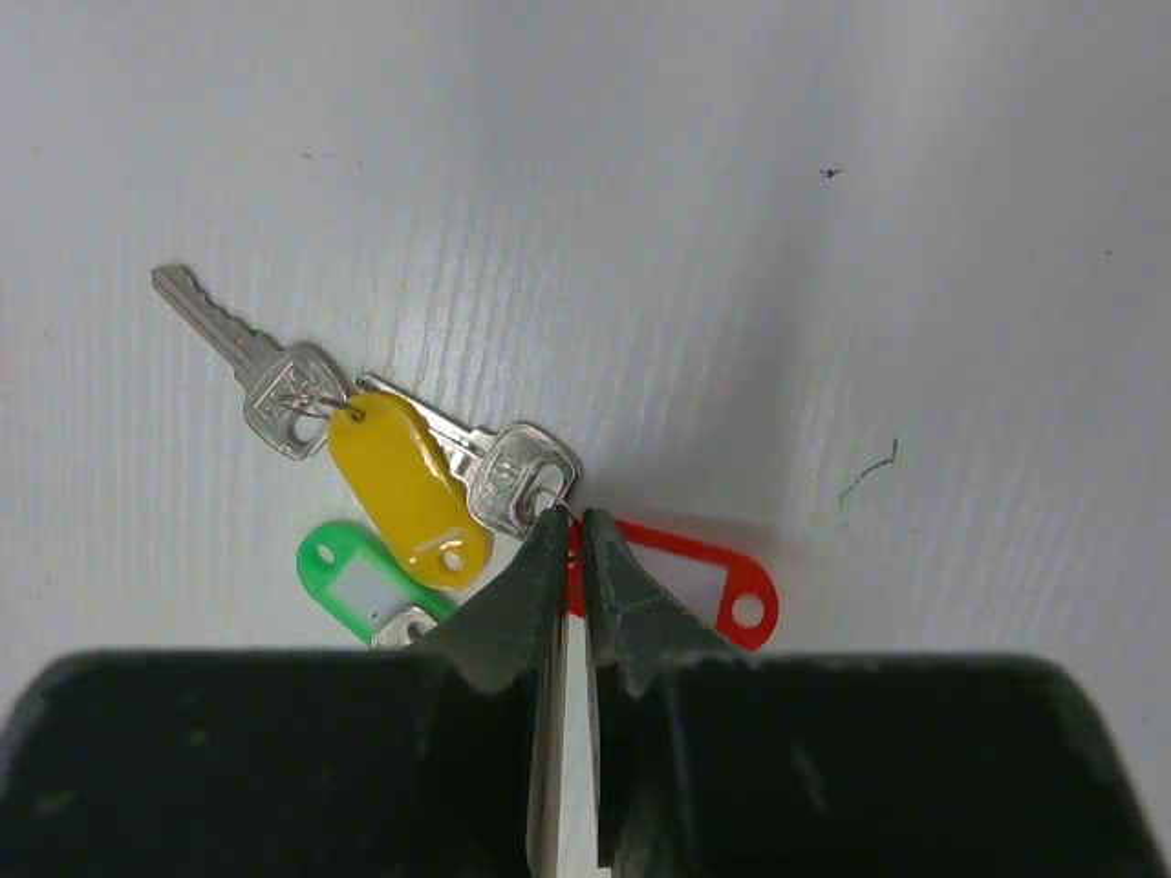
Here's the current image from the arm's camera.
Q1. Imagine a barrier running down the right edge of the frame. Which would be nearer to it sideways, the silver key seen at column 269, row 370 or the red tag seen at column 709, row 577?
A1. the red tag

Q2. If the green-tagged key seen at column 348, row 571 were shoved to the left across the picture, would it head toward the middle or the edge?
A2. the edge

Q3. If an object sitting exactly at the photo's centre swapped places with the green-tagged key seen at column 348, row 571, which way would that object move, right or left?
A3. left

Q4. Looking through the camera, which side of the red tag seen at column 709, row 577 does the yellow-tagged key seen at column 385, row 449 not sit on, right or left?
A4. right

